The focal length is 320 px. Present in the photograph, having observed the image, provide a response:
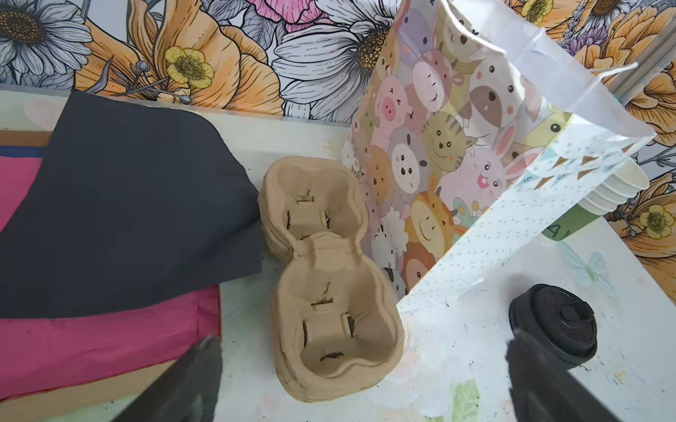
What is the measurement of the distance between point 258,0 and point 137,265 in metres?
0.314

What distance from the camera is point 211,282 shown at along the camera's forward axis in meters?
0.268

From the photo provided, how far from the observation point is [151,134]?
13.16 inches

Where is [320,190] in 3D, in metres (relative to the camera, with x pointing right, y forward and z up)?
(-0.019, 0.380, 0.025)

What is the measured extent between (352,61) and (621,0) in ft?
1.602

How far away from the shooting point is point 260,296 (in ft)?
1.130

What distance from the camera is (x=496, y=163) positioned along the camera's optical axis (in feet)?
0.714

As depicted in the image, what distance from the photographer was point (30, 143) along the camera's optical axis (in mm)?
308

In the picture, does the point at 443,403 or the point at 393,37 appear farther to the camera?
the point at 443,403

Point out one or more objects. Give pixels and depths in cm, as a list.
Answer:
- black sheet [117,203]: 30.5 cm
- tan pulp cup carrier [334,322]: 31.9 cm

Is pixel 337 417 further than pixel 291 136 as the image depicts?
No

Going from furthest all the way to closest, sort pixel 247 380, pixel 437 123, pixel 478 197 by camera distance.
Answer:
pixel 247 380
pixel 437 123
pixel 478 197

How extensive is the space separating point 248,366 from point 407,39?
311 mm

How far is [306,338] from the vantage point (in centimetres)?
30.1

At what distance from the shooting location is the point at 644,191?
2.084ft

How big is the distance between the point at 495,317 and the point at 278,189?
1.025 feet

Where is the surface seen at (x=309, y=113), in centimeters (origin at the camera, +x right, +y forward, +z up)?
(-4.8, 54.5, 15.8)

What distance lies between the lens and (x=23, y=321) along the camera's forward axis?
0.249 metres
